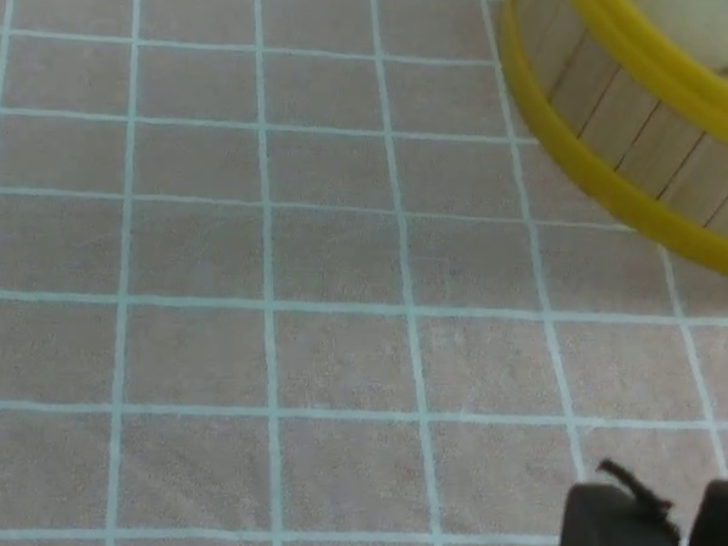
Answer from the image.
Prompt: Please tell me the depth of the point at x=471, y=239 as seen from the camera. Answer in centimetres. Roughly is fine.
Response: about 39 cm

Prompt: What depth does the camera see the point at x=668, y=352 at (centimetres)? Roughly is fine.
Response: about 38 cm

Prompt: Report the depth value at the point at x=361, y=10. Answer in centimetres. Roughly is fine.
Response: about 45 cm

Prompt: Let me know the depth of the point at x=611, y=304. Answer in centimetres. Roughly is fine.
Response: about 38 cm

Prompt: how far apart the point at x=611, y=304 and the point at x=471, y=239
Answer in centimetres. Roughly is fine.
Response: about 5 cm

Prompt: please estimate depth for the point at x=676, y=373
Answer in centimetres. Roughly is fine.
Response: about 37 cm

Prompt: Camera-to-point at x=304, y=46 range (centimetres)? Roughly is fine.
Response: about 43 cm

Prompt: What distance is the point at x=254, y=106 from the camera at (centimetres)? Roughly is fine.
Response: about 40 cm

